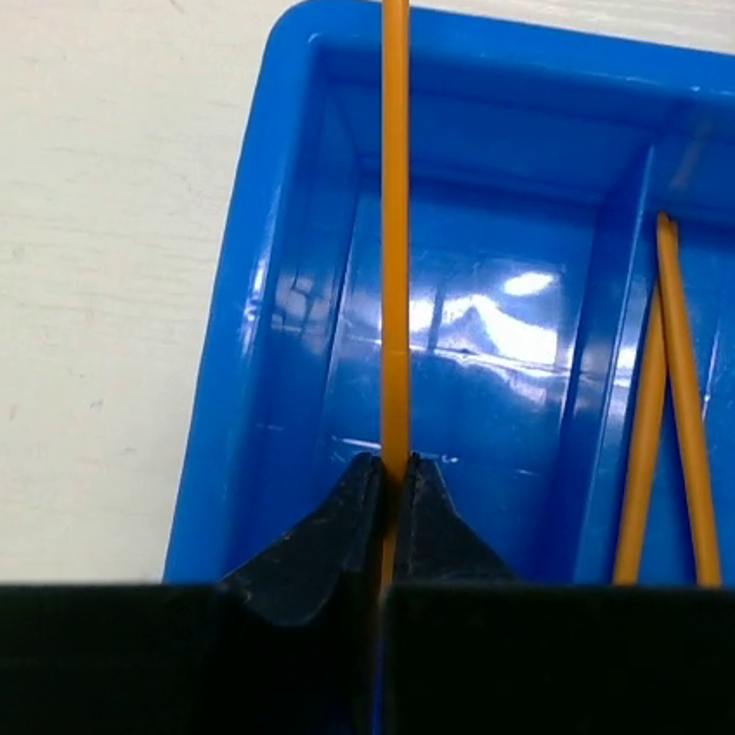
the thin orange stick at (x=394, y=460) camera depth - 5.5 inches
